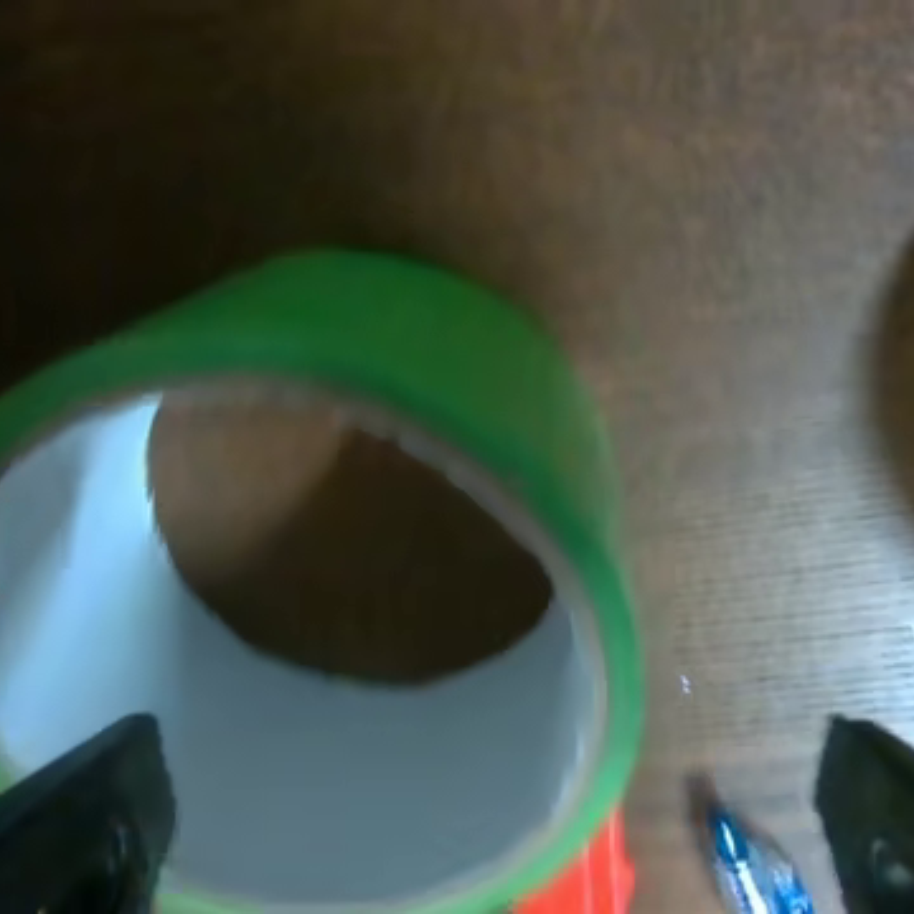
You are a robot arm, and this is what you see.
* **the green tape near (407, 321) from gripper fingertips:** 5 cm
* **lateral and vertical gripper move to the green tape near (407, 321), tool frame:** left: 1 cm, then up: 4 cm
